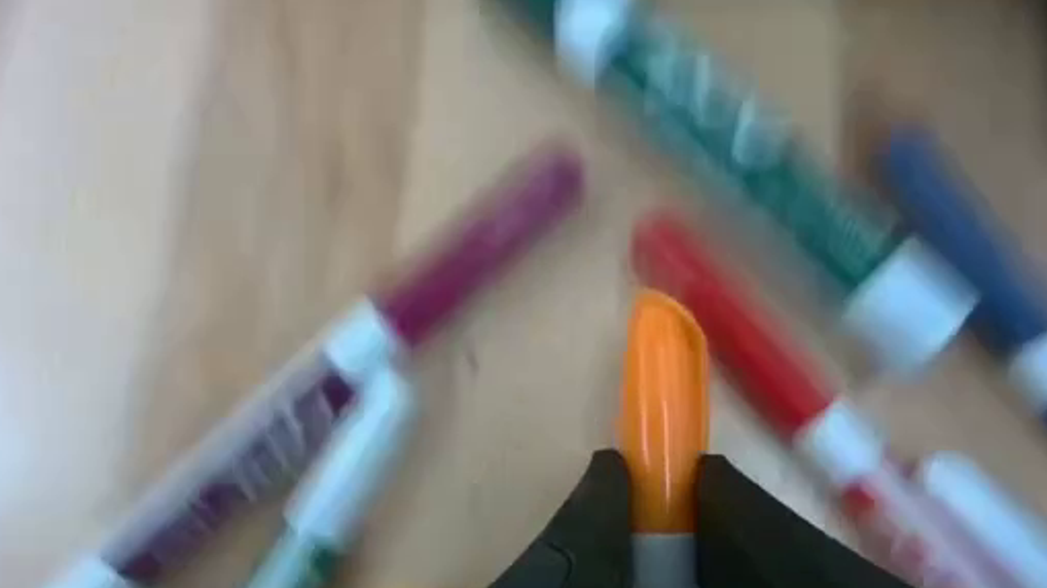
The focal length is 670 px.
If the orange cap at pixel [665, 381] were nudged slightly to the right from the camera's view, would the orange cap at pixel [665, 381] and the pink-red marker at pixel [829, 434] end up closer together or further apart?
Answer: Closer together.
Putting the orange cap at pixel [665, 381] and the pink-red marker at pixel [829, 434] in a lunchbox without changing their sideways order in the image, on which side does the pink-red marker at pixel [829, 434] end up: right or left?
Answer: Right.
